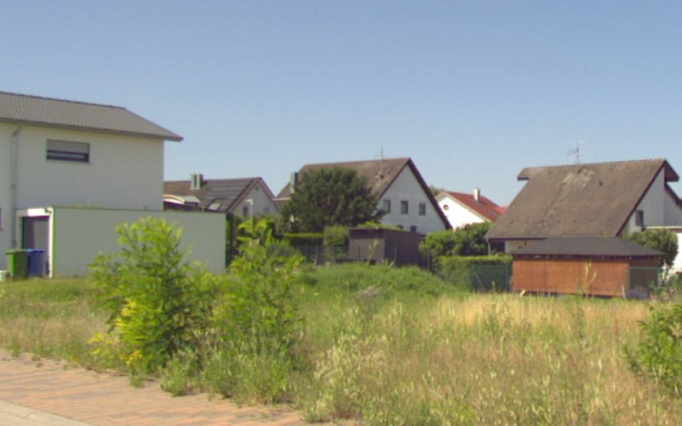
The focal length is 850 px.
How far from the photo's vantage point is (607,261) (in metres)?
36.9

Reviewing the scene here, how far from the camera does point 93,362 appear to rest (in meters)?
9.94

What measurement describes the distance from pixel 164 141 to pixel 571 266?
18.8 m

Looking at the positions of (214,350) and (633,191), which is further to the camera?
(633,191)

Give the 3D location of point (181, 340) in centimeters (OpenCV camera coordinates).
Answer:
(-164, 131, 928)

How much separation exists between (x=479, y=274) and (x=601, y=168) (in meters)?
27.3

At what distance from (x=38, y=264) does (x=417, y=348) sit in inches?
964

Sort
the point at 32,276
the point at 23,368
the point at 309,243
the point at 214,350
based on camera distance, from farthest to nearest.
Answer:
the point at 309,243 → the point at 32,276 → the point at 23,368 → the point at 214,350

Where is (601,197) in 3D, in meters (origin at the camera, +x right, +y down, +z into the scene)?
(19.81, -1.16, 62.18)

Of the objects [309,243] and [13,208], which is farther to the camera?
[309,243]

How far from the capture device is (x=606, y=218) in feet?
195

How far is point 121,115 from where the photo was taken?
130ft

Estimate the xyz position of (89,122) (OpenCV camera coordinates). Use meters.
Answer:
(-10.02, -3.57, 36.19)

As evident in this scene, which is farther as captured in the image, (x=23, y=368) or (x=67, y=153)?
(x=67, y=153)

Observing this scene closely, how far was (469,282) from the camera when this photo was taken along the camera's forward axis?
42409 mm

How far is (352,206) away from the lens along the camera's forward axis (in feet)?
212

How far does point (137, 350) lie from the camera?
9555mm

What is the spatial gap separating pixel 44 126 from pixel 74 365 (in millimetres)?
24846

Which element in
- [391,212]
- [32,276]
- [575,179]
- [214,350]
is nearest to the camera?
[214,350]

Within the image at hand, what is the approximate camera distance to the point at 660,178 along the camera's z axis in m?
61.6

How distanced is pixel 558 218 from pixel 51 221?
41453 millimetres

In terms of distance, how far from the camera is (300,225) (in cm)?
6224

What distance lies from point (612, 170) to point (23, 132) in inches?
1791
